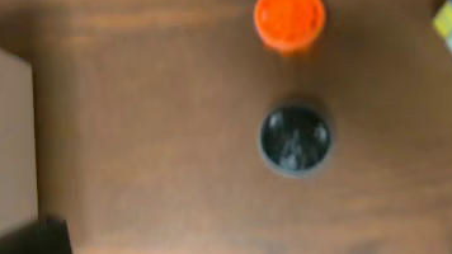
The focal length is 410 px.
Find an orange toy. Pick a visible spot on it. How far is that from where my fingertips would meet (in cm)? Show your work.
Where the fingertips would meet: at (258, 252), depth ≈ 9.5 cm
Orange toy: at (290, 8), depth ≈ 30.7 cm
Ahead = object depth − fingertip depth = 30.7 − 9.5 = 21.2 cm
Right of the fingertips ≈ 2.3 cm
Down from the fingertips ≈ -10.4 cm
Straight-line distance = √(ahead² + right² + down²) = √(21.2² + 2.3² + (-10.4)²) = 23.7 cm
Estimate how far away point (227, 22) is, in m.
0.334
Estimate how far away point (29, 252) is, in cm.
8.2
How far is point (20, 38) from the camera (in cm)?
34.2
